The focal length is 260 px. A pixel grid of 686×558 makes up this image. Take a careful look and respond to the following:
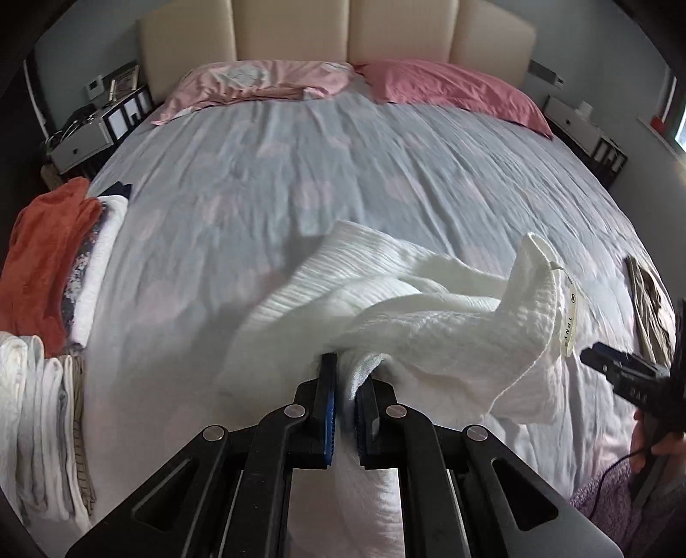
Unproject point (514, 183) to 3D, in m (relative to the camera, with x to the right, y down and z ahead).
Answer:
(0.368, -0.230, 0.444)

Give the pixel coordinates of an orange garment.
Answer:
(46, 253)

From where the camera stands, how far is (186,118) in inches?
23.24

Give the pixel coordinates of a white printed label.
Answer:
(568, 317)

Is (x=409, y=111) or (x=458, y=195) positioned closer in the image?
(x=458, y=195)

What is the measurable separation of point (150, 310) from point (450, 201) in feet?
1.55

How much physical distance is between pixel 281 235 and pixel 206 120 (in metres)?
0.56

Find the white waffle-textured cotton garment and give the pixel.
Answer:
[428,326]

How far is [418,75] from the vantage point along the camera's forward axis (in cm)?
62.5

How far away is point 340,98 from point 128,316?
75.8 centimetres

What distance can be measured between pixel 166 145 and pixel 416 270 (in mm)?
689

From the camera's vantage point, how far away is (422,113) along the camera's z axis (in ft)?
1.95

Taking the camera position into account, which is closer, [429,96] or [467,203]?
[467,203]

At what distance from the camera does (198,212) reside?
1.198 feet

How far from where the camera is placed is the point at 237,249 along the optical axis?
32.7 cm

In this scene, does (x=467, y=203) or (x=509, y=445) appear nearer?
(x=509, y=445)

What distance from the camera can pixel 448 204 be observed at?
0.39 meters

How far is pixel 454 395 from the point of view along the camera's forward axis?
96 mm

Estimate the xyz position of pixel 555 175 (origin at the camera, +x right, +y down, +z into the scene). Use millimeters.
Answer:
(590, -320, 499)

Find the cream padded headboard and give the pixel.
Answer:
(335, 30)

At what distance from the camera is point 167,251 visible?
1.063 feet
